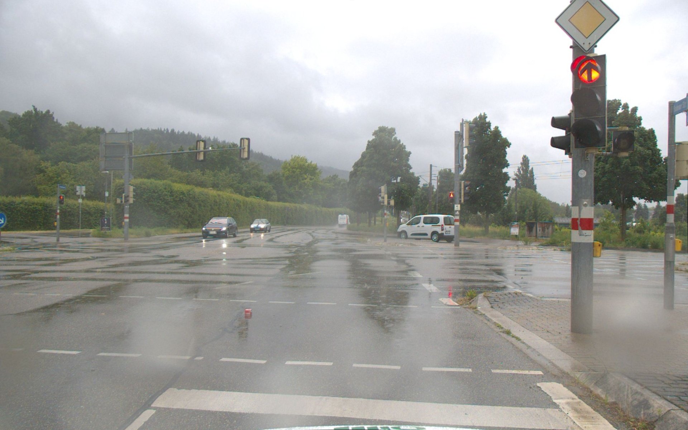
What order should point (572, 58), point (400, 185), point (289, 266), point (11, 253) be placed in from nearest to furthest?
point (572, 58) < point (289, 266) < point (11, 253) < point (400, 185)

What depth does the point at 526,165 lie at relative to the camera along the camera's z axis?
25.8 feet

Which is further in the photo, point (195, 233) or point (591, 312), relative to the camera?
point (195, 233)

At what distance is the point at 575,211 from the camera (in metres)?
7.59

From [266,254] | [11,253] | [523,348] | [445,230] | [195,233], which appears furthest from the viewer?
[195,233]

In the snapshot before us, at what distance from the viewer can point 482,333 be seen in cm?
758

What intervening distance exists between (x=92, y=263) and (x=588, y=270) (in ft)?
49.4

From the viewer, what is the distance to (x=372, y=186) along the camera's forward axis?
53.4 meters

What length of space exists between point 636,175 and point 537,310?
280 centimetres

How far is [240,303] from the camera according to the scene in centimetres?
993

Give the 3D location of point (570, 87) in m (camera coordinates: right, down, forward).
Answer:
(2.97, -1.59, 7.77)

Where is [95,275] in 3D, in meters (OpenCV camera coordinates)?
(-6.25, 1.50, 14.23)

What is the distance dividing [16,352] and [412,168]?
1960 inches

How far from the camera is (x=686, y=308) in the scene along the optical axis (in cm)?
996

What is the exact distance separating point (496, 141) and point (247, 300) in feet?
122

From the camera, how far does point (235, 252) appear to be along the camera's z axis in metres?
23.7

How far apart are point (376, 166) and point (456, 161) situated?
23.5 metres

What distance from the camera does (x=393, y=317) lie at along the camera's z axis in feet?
28.6

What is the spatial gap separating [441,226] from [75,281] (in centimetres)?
2896

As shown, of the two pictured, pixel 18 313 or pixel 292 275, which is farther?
pixel 292 275

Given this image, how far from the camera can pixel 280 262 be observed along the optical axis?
1880 centimetres

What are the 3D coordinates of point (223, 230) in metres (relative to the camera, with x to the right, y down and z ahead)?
(-9.05, 1.30, 41.55)

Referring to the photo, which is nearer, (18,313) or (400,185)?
(18,313)
